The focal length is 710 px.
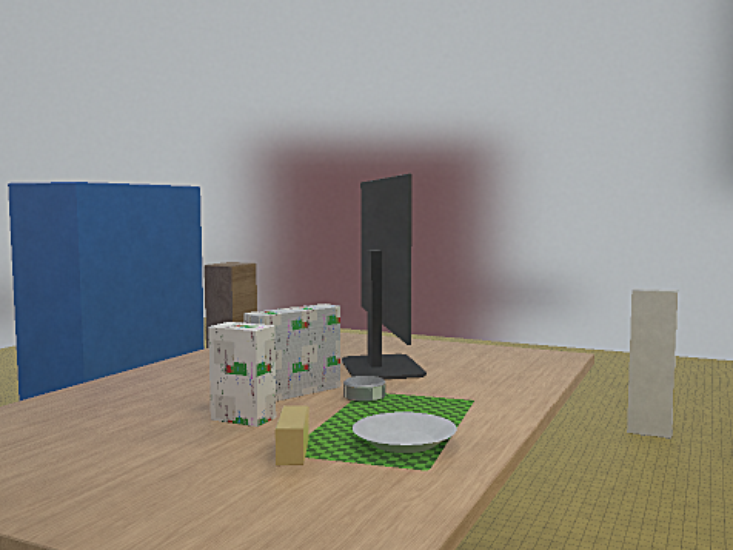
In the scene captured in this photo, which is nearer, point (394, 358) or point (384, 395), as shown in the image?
point (384, 395)

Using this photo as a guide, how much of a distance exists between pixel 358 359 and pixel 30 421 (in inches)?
28.74

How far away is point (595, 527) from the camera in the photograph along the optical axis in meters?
2.445

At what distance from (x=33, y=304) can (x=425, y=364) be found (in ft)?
4.195

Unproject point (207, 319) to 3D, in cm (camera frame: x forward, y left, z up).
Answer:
(280.1, 62.5, -17.7)

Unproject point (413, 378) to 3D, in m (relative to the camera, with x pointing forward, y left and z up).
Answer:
(1.578, -0.105, -0.232)

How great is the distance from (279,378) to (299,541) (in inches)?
23.60

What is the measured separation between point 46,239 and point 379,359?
45.63 inches

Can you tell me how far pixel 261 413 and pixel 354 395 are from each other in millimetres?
213

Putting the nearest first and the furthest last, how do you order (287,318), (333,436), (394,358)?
1. (333,436)
2. (287,318)
3. (394,358)

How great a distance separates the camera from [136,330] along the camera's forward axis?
2326 millimetres

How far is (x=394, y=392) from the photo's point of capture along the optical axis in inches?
57.58

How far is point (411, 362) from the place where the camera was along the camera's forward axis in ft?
5.537

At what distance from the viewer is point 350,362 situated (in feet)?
5.553

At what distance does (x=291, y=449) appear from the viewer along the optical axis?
3.448ft

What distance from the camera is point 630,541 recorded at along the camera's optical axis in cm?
234.0

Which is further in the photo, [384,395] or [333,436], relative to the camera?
[384,395]

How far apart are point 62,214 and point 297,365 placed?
109.4cm

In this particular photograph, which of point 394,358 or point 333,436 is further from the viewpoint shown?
point 394,358

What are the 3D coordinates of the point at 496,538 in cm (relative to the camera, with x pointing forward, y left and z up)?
(237.8, -44.1, -89.3)

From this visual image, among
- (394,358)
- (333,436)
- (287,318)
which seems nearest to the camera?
(333,436)

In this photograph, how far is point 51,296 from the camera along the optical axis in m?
2.176

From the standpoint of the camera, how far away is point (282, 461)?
1.053 m
